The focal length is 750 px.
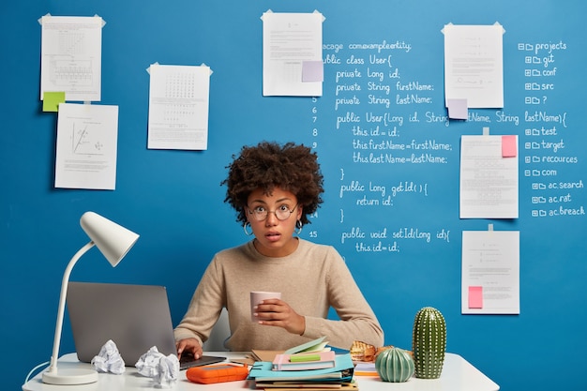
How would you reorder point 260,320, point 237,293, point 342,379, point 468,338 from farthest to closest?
point 468,338, point 237,293, point 260,320, point 342,379

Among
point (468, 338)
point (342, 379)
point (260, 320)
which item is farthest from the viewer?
point (468, 338)

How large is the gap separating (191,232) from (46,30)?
42.9 inches

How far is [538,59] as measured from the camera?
10.9ft

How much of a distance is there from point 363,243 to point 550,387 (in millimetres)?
1025

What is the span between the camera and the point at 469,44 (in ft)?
10.9

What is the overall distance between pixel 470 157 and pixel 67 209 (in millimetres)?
1769

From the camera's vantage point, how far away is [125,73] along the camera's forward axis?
3.30 metres

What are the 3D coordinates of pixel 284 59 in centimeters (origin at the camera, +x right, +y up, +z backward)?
(-4, 60, -330)

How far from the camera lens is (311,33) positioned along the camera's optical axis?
3305 mm

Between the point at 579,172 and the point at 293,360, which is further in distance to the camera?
the point at 579,172

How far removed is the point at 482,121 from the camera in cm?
330

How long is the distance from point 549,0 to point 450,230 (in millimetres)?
1104

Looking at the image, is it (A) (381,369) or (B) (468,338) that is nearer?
(A) (381,369)

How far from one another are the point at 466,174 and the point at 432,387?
1560mm

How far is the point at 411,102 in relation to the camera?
10.8 feet

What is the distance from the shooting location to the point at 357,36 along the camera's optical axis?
10.9 ft

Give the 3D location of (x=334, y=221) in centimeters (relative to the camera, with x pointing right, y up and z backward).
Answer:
(18, -11, -328)

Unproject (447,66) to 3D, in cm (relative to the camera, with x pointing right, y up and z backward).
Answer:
(68, 57, -330)

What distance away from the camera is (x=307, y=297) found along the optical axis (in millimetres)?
2748

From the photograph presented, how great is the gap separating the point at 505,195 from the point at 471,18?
31.3 inches

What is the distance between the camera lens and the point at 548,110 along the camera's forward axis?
130 inches

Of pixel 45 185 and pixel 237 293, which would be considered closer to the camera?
pixel 237 293
